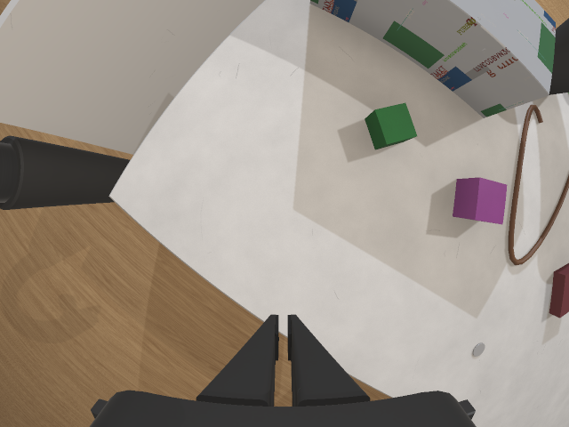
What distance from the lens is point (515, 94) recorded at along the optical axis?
6.57 inches

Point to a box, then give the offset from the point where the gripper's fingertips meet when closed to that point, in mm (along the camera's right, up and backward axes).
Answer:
(465, 44), offset (144, 186, -40)

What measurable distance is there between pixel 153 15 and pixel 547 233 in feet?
1.864

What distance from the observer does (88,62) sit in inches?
9.43

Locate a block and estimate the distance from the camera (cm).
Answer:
(480, 200), 19.9 cm

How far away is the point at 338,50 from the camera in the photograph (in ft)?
0.741

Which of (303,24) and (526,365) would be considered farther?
(526,365)

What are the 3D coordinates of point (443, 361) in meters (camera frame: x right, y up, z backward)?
(0.178, -0.166, -0.248)

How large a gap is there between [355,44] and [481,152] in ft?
0.548

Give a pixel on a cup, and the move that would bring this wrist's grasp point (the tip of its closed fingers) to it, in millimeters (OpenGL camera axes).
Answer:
[559, 66], offset (304, 214, -47)

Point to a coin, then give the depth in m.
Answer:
(478,350), 0.246 m

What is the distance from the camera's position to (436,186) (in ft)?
0.771

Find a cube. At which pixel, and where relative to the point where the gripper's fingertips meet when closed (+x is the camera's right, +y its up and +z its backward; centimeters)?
(390, 125), offset (8.4, 12.1, -8.1)

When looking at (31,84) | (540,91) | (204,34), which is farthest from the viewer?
(204,34)

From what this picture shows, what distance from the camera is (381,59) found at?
22.6 cm

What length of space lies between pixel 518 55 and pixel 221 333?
108.6cm

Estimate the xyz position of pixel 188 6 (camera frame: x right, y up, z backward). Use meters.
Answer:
(-0.141, 0.302, -0.314)

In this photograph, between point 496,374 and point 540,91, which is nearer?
point 540,91

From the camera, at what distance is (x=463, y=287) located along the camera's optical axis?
0.795 ft

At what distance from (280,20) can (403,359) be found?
0.361m

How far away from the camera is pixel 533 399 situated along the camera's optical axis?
260mm

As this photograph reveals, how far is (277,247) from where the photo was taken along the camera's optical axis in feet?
0.780
